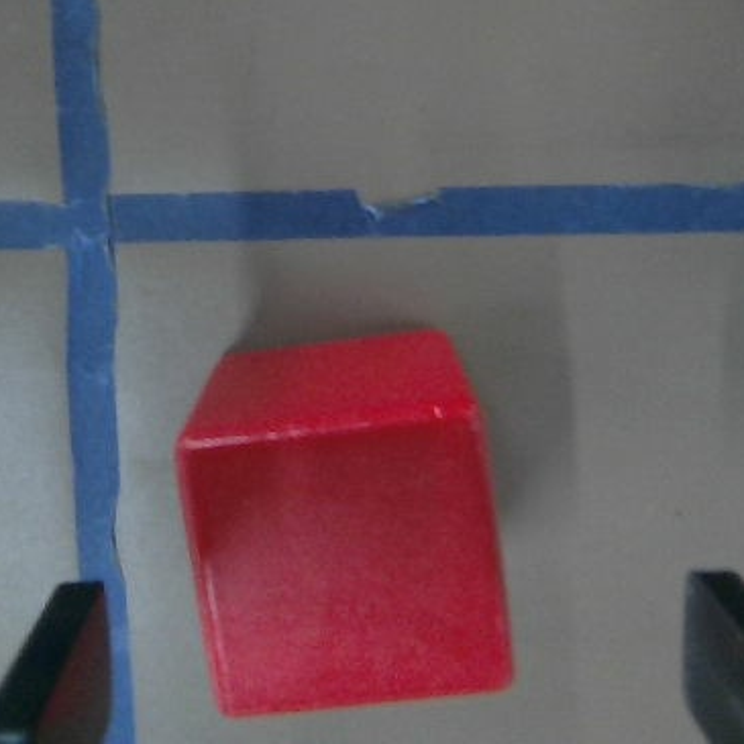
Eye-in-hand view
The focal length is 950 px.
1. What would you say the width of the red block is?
4.8 centimetres.
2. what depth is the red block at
14.9 centimetres.
